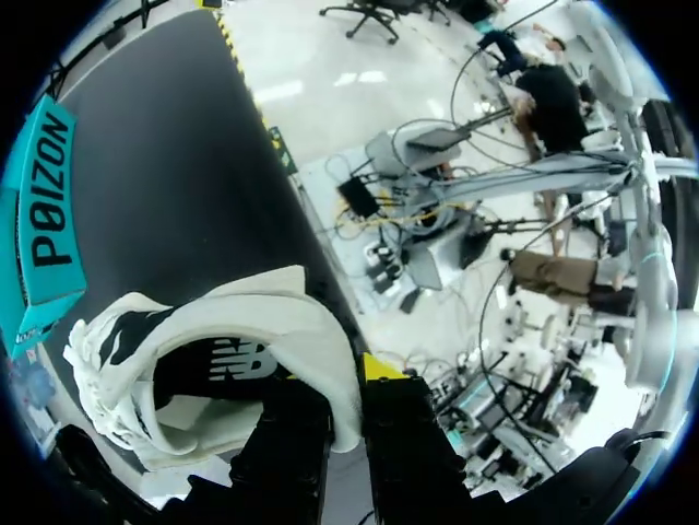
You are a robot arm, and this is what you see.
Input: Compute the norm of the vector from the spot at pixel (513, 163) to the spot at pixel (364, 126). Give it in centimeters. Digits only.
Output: 180.1
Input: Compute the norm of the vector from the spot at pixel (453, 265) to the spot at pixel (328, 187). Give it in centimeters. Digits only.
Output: 68.3
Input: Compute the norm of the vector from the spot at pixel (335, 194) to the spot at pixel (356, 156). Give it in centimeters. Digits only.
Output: 22.5
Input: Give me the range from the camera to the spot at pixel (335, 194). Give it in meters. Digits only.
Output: 1.015
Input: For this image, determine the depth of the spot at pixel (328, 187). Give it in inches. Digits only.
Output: 39.5
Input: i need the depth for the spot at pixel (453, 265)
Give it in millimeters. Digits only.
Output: 1006
